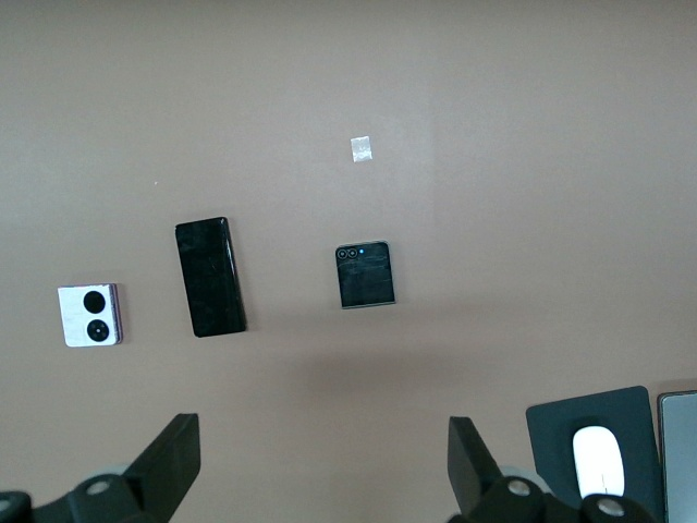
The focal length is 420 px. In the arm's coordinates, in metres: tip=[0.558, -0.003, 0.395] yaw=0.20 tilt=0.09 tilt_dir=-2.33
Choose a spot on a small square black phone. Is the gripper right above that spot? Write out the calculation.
Small square black phone: pixel (364, 267)
Spot straight below the gripper: (365, 271)
Gap right in the image ≈ -0.002 m
Gap up in the image ≈ 0.005 m
Image right, in the arm's axes = (cos(yaw), sin(yaw)) = (cos(0.20), sin(0.20)) = (0.980, 0.199)
Image up, in the arm's axes = (-sin(yaw), cos(yaw)) = (-0.199, 0.980)
Move = gap right × image right + gap up × image up = -0.002 × (0.980, 0.199) + 0.005 × (-0.199, 0.980) = (-0.003, 0.005) m
Target = tip + move = (0.558, -0.003) + (-0.003, 0.005) = (0.555, 0.002) m
Length of the move = √((-0.003)² + 0.005²) = 0.006 m
Lined up (within 0.02 m)? 0.006 < 0.02, so yes
